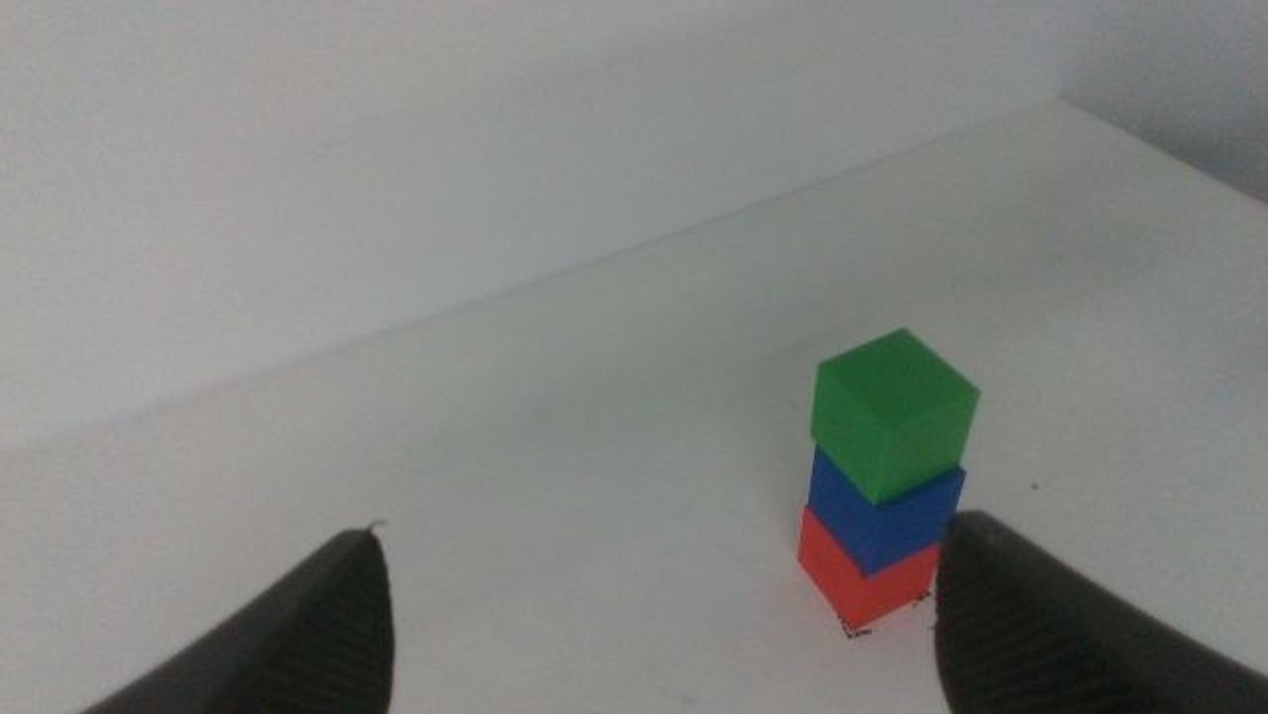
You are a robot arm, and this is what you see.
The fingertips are 33.7 centimetres off the table.
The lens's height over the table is 44.1 centimetres.
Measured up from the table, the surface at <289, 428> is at 0.0 centimetres.
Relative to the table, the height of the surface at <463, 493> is 0.0 centimetres.
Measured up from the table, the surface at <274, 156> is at 16.0 centimetres.
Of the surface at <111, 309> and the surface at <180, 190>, the surface at <180, 190> is higher.
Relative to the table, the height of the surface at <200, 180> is 15.8 centimetres.
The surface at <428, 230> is 7.2 centimetres above the table.
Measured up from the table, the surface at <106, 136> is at 20.1 centimetres.
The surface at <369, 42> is 21.4 centimetres above the table.
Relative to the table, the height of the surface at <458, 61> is 18.7 centimetres.
